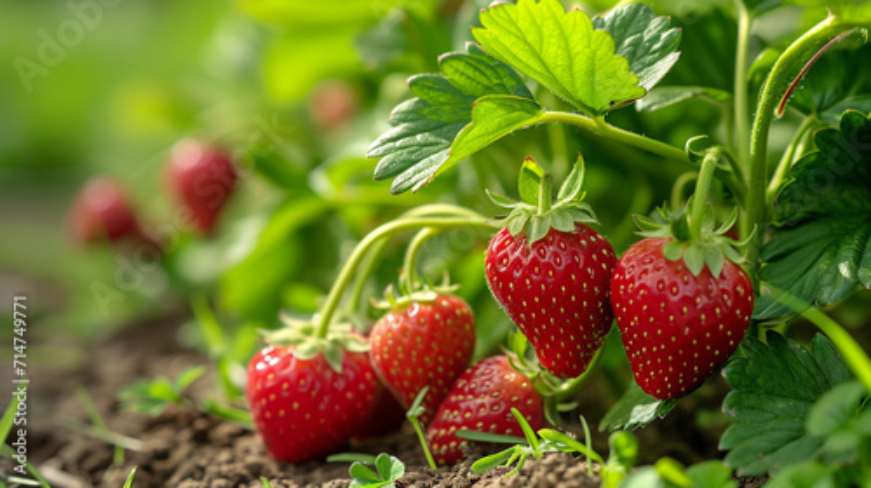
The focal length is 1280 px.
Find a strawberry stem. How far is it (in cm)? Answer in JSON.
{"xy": [384, 232], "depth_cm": 33.8}
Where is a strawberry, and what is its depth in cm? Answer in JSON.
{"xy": [554, 276], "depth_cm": 29.5}
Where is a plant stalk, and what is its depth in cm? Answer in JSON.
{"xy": [767, 119], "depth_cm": 29.9}
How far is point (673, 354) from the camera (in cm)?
28.7
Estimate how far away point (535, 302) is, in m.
0.298
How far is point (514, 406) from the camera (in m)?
0.322
